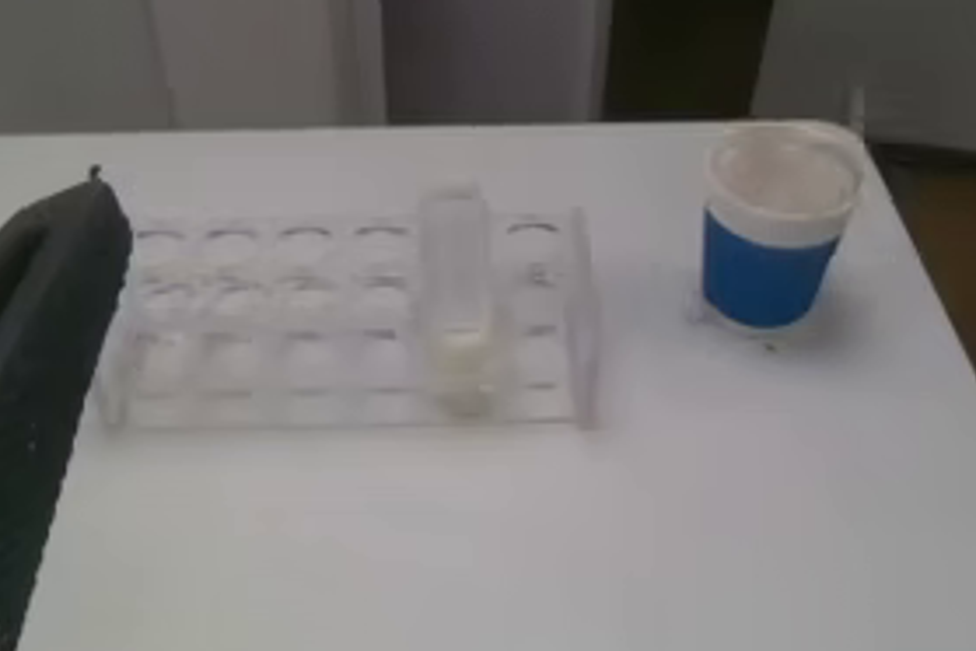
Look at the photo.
Operator: Please estimate the real-world length of the cup at (x=778, y=162), taking its longest visible dimension. Report lengths in cm.
Robot: 10.3
